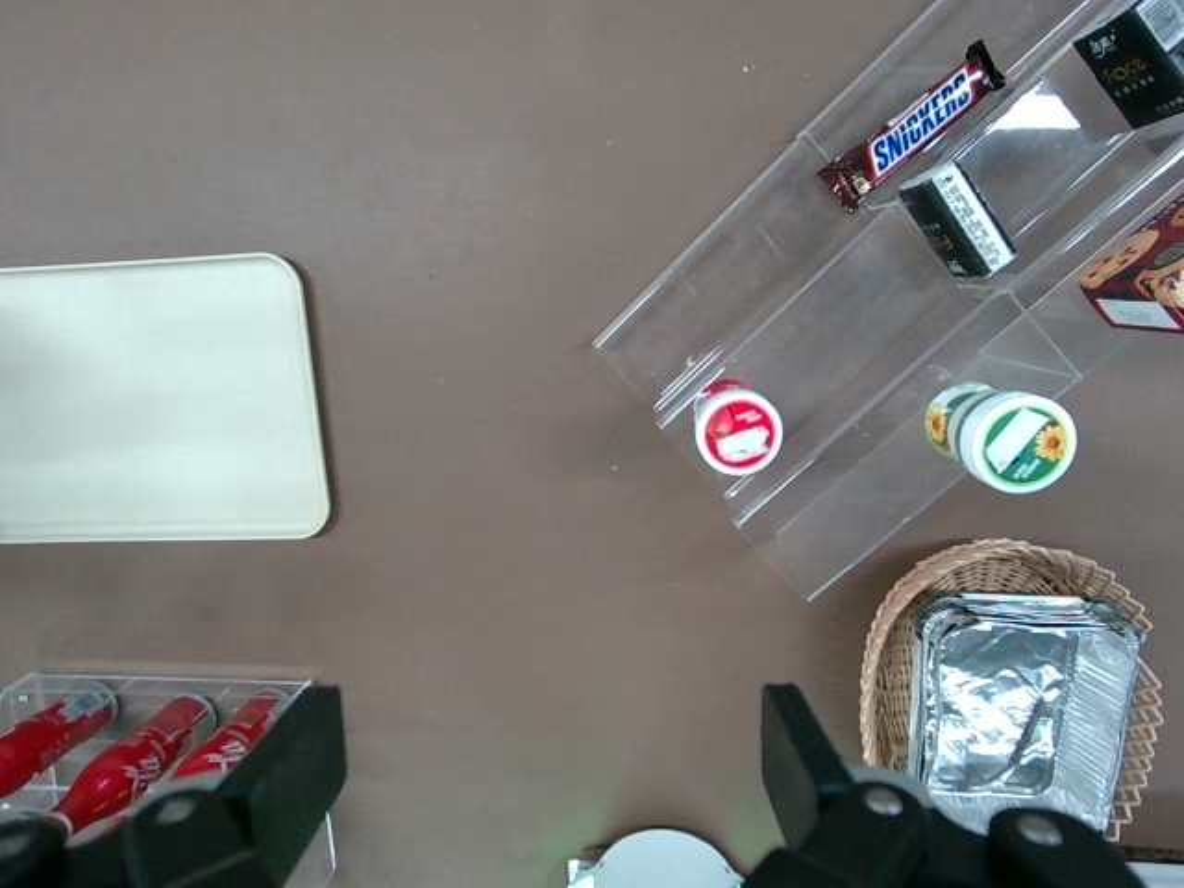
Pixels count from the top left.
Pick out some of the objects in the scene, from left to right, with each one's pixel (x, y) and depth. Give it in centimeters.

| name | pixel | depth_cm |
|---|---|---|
| white round object | [739, 431] | 42.4 |
| clear acrylic rack | [850, 324] | 58.1 |
| chocolate bar | [864, 167] | 48.3 |
| small black box | [957, 222] | 41.1 |
| wicker basket | [1016, 567] | 59.8 |
| white green round container | [1020, 443] | 36.5 |

